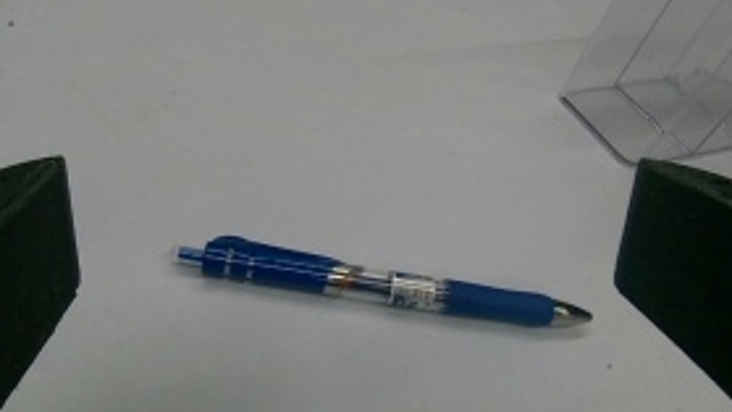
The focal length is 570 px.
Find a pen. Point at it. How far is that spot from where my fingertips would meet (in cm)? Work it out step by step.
Where the fingertips would meet: pixel (358, 211), depth ≈ 11.4 cm
Pen: pixel (237, 258), depth ≈ 20.4 cm
Forward = object depth − fingertip depth = 20.4 − 11.4 = 9.0 cm
Right of the fingertips ≈ -3.6 cm
Down from the fingertips ≈ 2.3 cm
Distance = √(forward² + right² + down²) = √(9.0² + (-3.6)² + 2.3²) = 10.0 cm
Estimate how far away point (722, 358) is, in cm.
8.1
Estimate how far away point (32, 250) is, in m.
0.077
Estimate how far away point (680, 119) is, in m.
0.259
